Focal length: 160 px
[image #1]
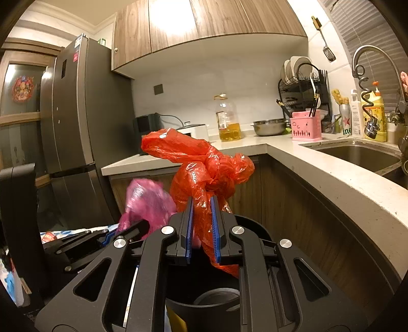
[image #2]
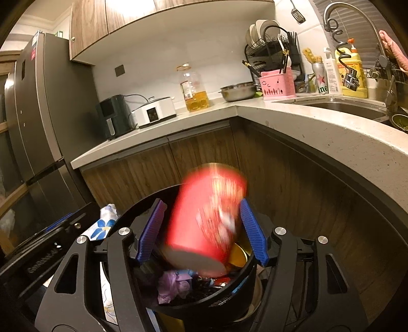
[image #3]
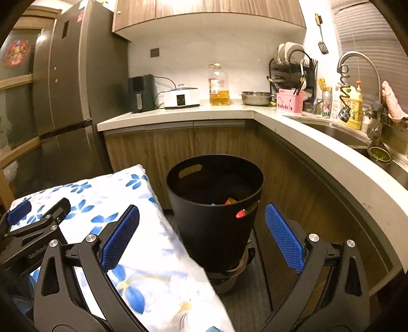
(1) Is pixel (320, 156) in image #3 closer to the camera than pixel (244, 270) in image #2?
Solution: no
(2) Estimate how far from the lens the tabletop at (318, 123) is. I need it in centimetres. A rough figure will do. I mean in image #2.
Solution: 17cm
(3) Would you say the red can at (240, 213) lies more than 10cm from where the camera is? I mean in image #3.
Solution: yes
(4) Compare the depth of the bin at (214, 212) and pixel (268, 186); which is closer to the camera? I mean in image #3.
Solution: the bin at (214, 212)
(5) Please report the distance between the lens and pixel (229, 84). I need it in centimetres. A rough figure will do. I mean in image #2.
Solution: 112cm
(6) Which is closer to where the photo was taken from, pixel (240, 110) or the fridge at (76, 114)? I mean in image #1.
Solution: the fridge at (76, 114)
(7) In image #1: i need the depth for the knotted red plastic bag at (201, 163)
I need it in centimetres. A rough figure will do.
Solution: 15cm
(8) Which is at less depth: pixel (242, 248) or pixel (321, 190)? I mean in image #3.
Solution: pixel (321, 190)
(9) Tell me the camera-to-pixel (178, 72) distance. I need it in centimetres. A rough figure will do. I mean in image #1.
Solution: 120cm
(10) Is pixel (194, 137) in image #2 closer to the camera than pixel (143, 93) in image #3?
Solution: yes
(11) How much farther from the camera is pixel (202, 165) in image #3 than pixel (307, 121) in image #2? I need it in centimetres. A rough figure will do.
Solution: 27cm
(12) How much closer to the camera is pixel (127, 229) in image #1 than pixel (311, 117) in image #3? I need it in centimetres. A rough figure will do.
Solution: 53cm
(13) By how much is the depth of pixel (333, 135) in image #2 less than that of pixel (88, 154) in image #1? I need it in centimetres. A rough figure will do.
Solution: 61cm
